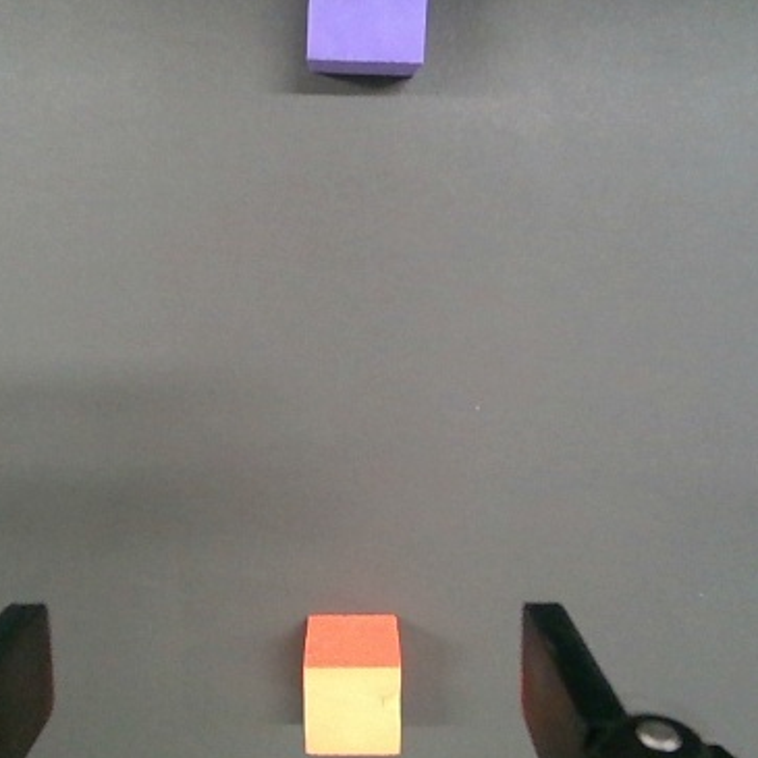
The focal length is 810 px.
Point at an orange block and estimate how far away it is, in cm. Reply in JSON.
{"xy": [352, 651], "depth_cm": 51.3}
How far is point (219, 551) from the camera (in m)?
0.545
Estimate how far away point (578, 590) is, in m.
0.545
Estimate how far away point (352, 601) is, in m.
0.550
